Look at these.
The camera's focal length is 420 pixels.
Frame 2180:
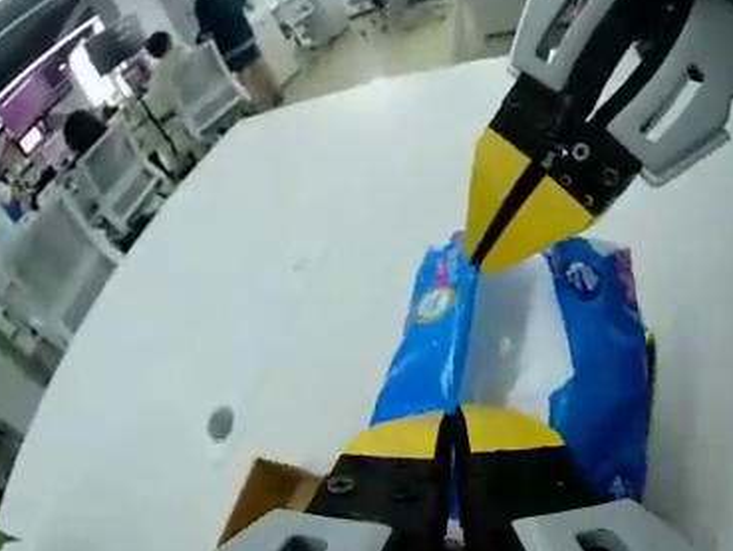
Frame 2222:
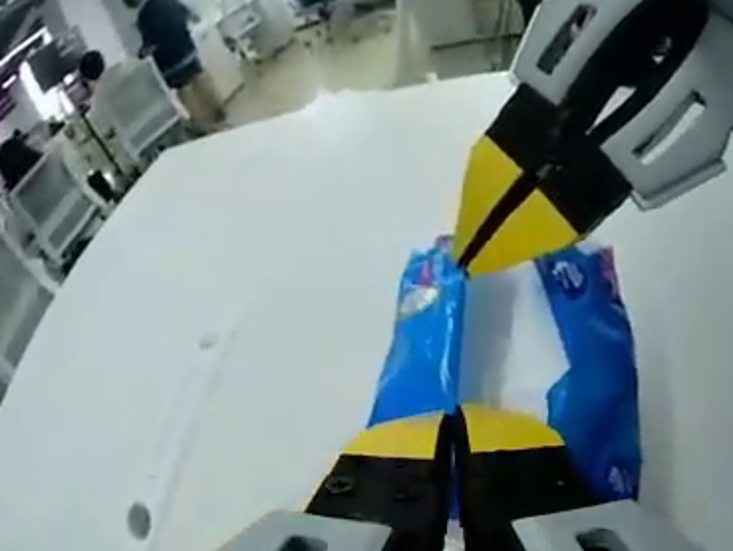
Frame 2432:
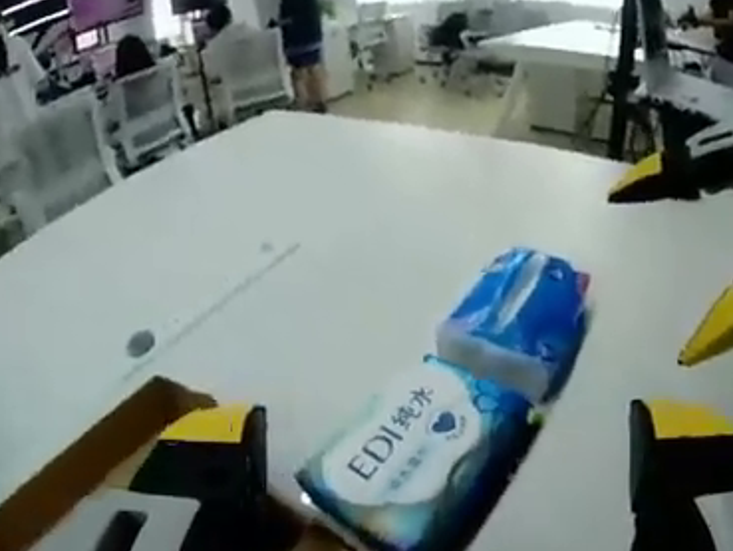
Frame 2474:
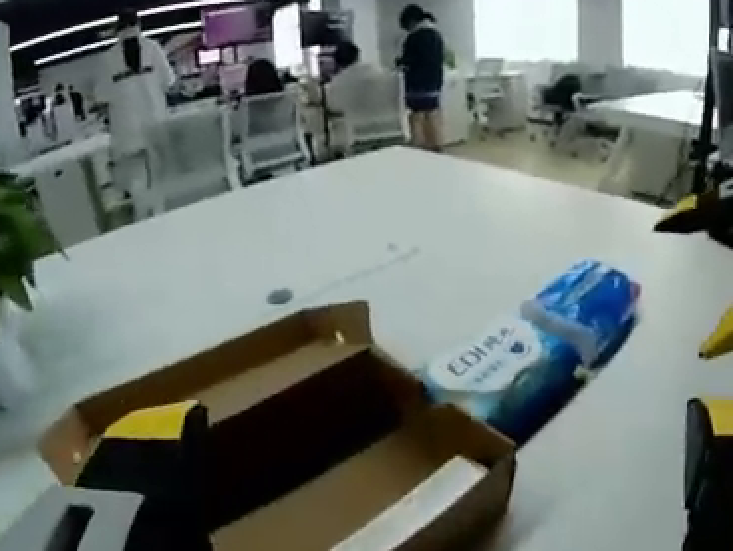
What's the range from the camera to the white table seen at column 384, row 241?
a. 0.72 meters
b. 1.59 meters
a.
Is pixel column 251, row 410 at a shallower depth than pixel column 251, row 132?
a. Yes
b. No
a.
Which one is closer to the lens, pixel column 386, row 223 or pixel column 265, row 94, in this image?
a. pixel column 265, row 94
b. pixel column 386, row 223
b.
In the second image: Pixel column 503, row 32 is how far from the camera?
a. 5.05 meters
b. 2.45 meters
b.
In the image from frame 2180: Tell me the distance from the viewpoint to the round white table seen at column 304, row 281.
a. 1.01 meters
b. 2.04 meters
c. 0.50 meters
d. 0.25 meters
c.
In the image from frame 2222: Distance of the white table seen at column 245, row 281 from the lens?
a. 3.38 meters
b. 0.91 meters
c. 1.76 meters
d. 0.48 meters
d.
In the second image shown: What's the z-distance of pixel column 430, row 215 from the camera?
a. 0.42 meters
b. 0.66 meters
a.
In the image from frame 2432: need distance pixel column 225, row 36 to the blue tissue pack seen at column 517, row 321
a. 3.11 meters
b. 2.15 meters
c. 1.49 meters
a.
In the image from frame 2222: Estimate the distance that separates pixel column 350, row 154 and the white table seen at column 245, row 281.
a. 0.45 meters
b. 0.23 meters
b.
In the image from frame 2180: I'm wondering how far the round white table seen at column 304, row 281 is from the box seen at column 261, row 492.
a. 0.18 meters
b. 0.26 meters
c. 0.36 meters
b.
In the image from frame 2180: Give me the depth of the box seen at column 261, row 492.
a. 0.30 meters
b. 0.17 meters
a.
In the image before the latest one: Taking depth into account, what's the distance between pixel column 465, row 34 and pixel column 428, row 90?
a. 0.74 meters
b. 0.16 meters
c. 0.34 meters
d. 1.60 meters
a.
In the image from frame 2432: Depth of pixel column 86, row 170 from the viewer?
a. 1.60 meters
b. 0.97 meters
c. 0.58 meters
a.
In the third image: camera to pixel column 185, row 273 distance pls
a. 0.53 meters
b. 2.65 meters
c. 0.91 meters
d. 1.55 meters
a.
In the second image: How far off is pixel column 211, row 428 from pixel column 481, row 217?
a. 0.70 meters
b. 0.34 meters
b.
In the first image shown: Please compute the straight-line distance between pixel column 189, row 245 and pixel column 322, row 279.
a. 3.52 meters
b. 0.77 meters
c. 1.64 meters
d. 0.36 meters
d.
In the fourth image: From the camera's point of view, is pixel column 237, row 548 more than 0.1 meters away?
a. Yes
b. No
a.
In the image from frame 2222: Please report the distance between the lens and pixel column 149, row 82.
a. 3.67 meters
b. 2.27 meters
b.
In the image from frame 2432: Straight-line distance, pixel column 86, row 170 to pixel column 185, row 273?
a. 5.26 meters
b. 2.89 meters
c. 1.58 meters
c.
